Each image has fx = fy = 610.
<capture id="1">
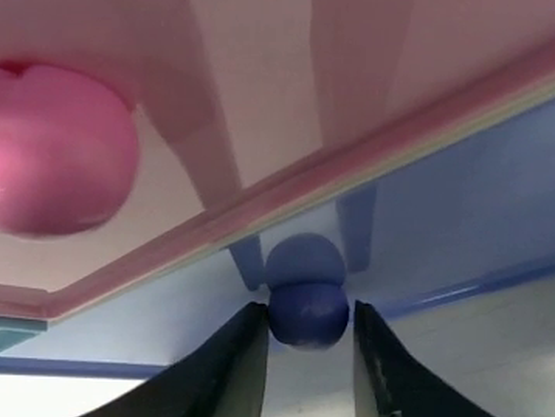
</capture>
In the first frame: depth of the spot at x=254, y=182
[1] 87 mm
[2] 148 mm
1
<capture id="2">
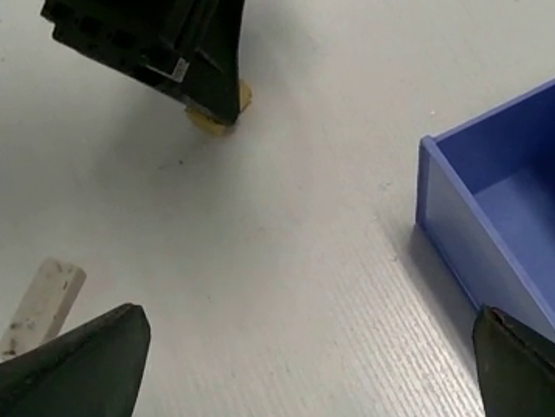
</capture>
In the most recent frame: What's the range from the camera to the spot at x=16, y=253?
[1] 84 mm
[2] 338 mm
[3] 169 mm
2
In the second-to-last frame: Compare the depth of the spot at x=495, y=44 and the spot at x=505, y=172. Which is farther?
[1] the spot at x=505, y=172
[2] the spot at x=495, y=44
1
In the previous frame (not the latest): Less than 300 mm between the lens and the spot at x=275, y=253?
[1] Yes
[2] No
1
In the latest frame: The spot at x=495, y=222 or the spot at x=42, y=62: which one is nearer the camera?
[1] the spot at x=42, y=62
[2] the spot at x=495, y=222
2
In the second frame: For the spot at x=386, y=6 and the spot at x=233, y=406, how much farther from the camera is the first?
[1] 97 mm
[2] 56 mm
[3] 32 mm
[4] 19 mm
1
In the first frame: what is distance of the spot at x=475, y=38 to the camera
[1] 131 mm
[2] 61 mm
2
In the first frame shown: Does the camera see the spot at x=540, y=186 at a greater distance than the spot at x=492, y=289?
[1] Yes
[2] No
2
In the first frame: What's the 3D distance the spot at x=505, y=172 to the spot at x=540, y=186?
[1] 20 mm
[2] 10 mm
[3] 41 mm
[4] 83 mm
2
